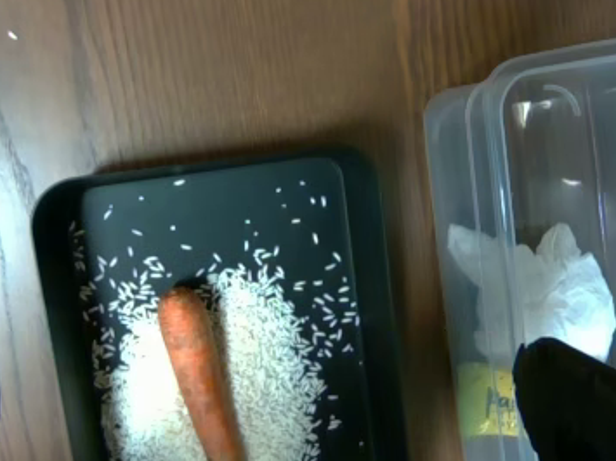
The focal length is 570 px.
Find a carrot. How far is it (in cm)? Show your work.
Location: (184, 319)
Edges: (180, 393), (224, 381)
Size in pixels = √((224 − 180)² + (393 − 381)²) = 46 px
Real size ≈ 2.6 cm
Distance = focal length × real size ÷ size in pixels = 570 × 2.6 ÷ 46 = 32.2 cm
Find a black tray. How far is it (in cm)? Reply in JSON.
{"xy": [226, 207], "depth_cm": 33.9}
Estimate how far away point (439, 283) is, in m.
0.363
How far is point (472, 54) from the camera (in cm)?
35.2
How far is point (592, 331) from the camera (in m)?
0.346
